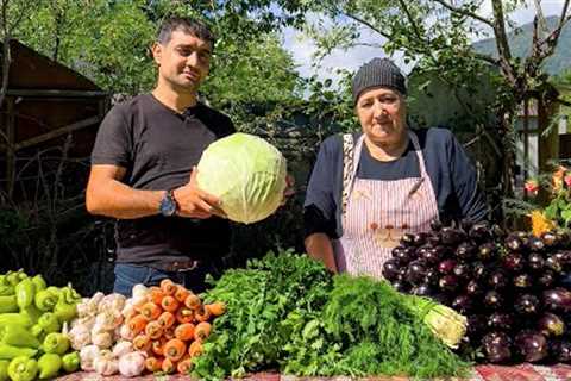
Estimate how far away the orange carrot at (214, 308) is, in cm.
212.3
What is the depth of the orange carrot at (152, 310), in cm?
212.5
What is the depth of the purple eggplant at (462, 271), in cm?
218.0
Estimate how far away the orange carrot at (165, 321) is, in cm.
210.2
